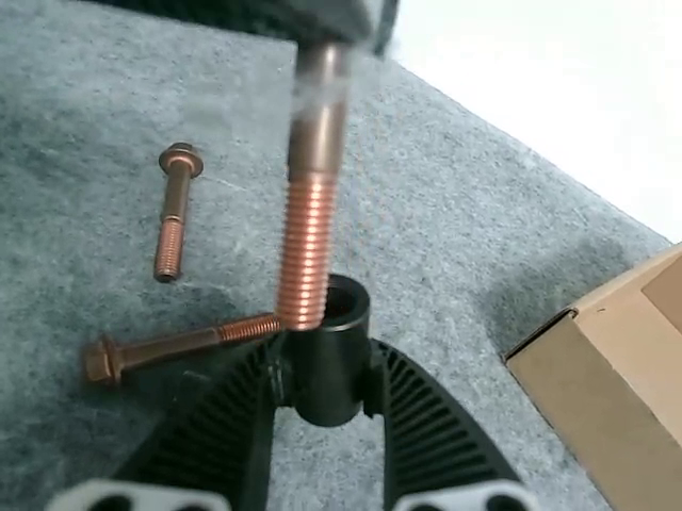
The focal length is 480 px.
The distance from the camera to the upright black sleeve at pixel <342, 317> is eleven centimetres.
The offset in depth of the point at <163, 53> relative to the point at <116, 466> is fifteen centimetres.
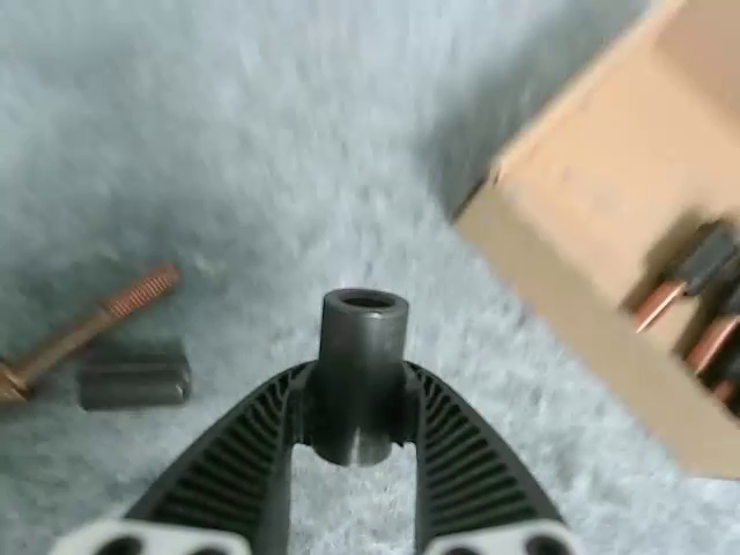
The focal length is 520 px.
The distance from the camera to the point at <125, 456> is nineteen centimetres.
The offset in depth of the point at <637, 108> relative to the loose bolt at pixel <91, 330> is seven centimetres.
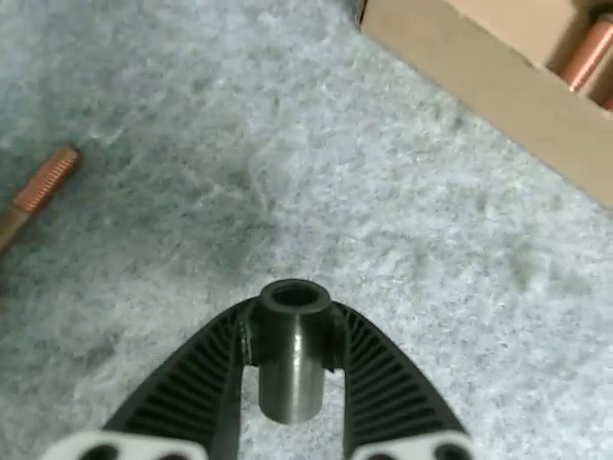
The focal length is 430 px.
The distance from the camera to the black sleeve at pixel <290, 379> is twelve centimetres.
